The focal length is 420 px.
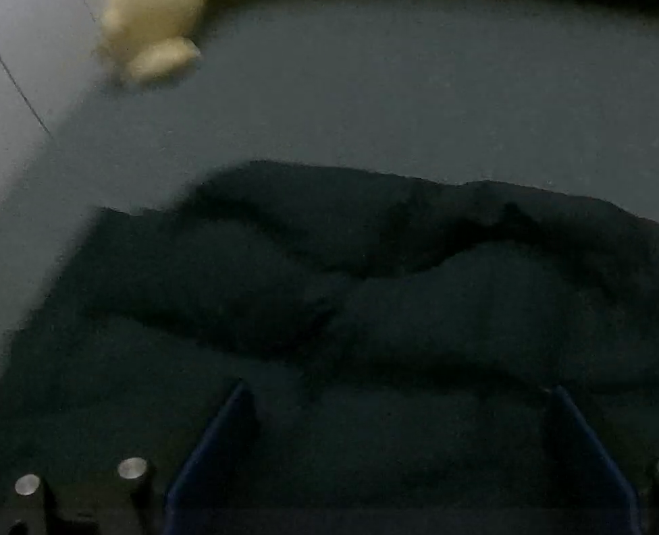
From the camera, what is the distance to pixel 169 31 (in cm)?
46.9

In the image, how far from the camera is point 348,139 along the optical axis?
310mm

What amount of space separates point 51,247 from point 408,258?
36.4cm

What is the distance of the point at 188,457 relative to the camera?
0.278ft

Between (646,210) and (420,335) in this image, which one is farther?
(646,210)

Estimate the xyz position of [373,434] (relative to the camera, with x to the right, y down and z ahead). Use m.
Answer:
(0.012, 0.052, 0.120)

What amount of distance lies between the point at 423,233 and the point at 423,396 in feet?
0.20

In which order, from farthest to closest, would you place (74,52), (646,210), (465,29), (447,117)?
(74,52)
(465,29)
(447,117)
(646,210)

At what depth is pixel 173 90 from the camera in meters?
0.45

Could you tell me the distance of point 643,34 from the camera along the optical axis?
0.34 metres

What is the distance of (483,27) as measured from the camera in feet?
1.25

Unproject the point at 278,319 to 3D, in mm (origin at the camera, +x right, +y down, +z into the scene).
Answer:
(-19, 19, 154)

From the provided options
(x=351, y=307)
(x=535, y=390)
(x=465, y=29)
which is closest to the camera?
(x=535, y=390)

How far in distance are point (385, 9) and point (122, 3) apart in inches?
14.30

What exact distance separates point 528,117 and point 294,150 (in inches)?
7.45

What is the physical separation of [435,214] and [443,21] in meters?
0.37

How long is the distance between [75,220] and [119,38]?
0.955 feet

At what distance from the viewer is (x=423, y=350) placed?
0.430 ft

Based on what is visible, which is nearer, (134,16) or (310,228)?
(310,228)

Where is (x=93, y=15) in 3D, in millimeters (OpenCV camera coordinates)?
(-885, -869, 1092)

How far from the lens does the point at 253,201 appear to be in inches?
7.13

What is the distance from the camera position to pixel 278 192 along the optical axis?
17.8 cm

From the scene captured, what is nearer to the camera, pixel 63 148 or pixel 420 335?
pixel 420 335
